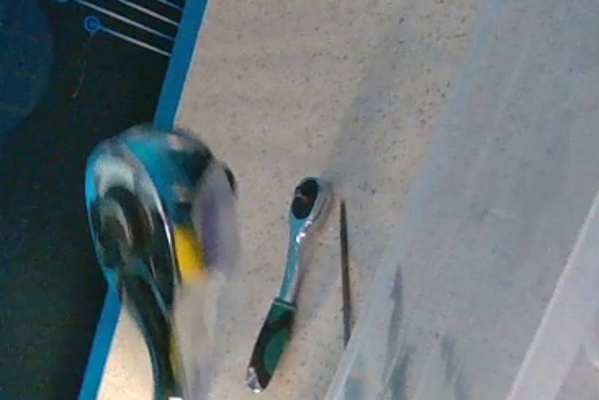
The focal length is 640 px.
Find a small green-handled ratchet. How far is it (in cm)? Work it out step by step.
Pixel: (287, 287)
Edge pixels: (256, 391), (317, 178)
Span in pixels = √((317 - 256)² + (391 - 178)²) = 222 px
True span ≈ 15.2 cm
Distance from the camera = focal length × true span / span in pixels = 640 × 15.2 / 222 = 43.8 cm
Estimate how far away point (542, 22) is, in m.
0.34
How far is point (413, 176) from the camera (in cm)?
38.9
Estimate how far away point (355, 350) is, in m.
0.40
